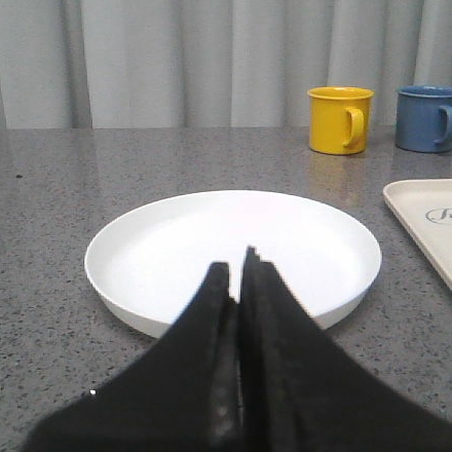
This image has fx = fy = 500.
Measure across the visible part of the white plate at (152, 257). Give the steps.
True size ~ 17.9 cm
Edges: (85, 269), (381, 253)
Size in the image = sqrt((381 - 85)**2 + (269 - 253)**2) = 296 px
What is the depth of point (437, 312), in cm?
28.6
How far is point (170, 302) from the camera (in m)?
0.295
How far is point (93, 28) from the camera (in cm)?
67.7
